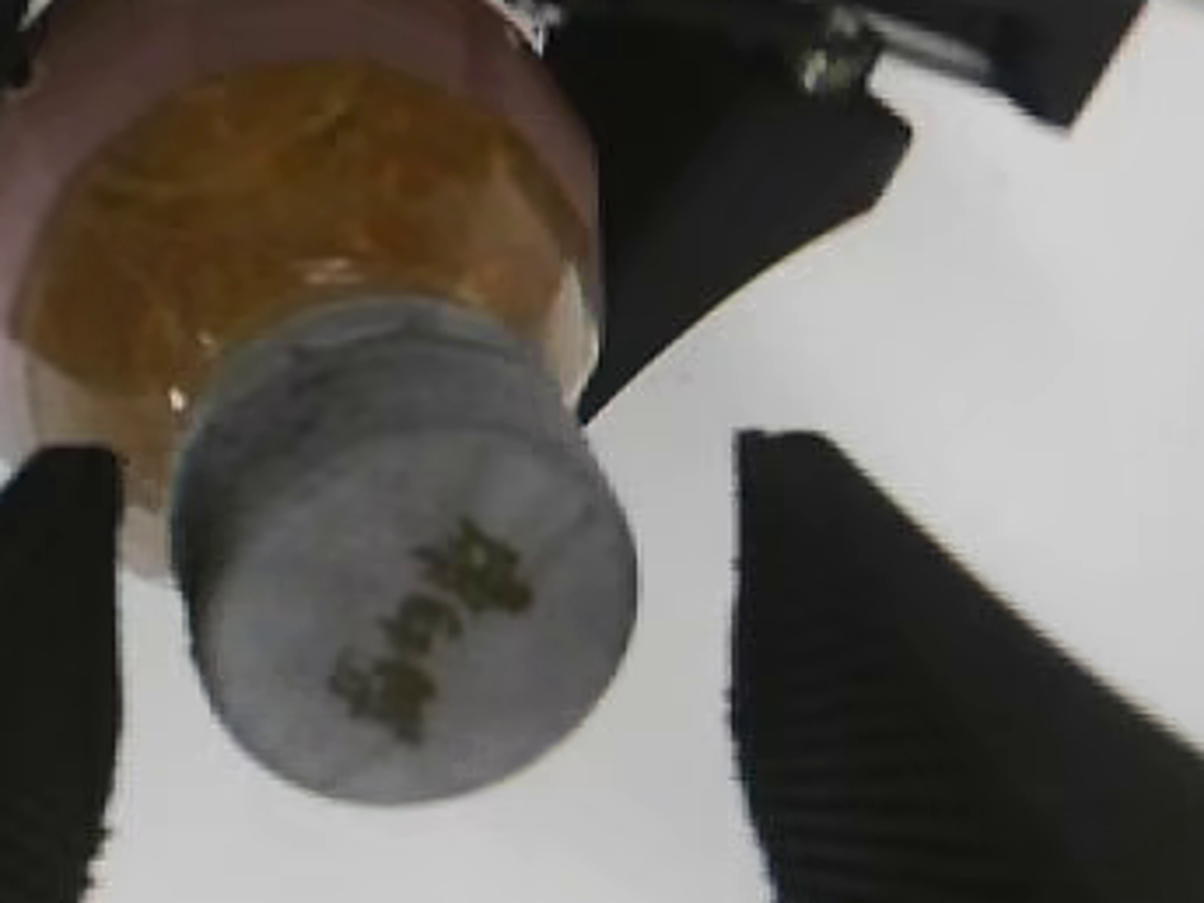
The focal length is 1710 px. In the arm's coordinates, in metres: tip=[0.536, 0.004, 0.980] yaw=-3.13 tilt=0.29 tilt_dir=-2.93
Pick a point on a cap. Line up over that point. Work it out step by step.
Cap: at (404, 551)
Spot straight below the gripper: (439, 579)
Error right in the image ~ -0.006 m
Error up in the image ~ 0.011 m
Image right, in the arm's axes = (cos(yaw), sin(yaw)) = (cos(-3.13), sin(-3.13)) = (-1.000, -0.012)
Image up, in the arm's axes = (-sin(yaw), cos(yaw)) = (0.012, -1.000)
Move = error right * image right + error up * image up = -0.006 * (-1.000, -0.012) + 0.011 * (0.012, -1.000) = (0.006, -0.011) m
Target = tip + move = (0.536, 0.004) + (0.006, -0.011) = (0.542, -0.007) m
Distance to move = sqrt(0.006**2 + (-0.011)**2) = 0.013 m
Lined up to begin with (within 0.02 m)? 0.013 < 0.02, so yes
